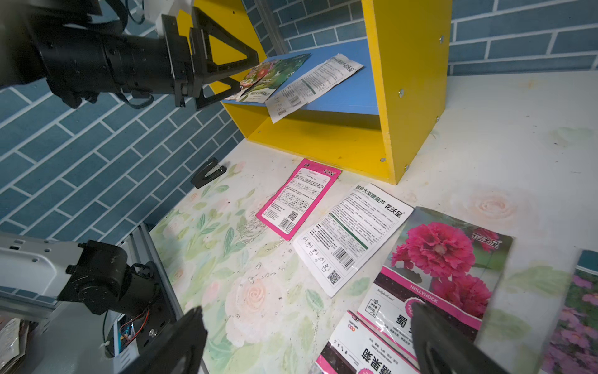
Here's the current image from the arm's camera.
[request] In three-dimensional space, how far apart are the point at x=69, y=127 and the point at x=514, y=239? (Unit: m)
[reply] My estimate is 0.863 metres.
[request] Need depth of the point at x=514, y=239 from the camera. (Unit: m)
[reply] It's roughly 0.252 metres from the lens.
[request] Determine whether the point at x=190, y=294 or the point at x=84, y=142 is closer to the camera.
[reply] The point at x=190, y=294 is closer to the camera.
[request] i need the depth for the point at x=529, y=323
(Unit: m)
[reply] 0.207 metres.
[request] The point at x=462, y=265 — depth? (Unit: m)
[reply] Roughly 0.257 metres.
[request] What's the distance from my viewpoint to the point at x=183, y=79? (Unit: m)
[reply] I'd say 0.242 metres.
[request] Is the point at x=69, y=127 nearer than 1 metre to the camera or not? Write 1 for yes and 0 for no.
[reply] 1
